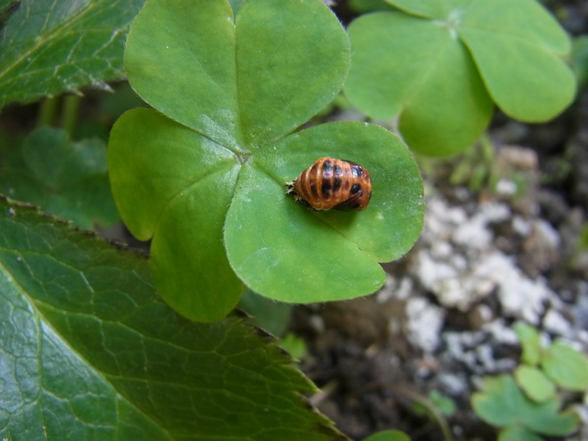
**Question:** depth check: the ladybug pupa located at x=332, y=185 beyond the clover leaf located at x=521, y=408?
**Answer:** No

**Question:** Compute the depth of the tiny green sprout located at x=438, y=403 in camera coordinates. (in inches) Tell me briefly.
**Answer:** Depth: 3.1 inches.

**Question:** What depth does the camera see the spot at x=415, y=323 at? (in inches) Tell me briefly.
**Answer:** Estimated at 3.4 inches.

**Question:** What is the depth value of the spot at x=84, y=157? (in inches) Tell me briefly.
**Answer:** Around 3.2 inches.

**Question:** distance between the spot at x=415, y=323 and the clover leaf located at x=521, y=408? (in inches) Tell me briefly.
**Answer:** Approximately 0.6 inches.

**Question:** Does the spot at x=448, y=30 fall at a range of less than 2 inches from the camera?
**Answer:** No

